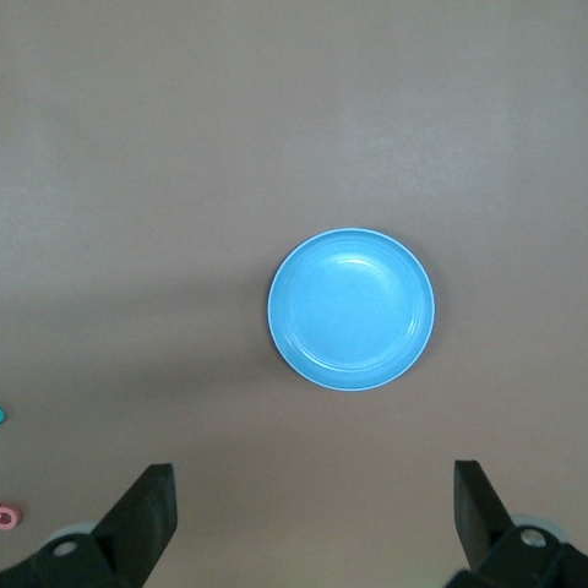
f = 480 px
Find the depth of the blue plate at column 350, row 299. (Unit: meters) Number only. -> 0.580
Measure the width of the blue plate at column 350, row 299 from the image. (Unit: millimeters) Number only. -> 197
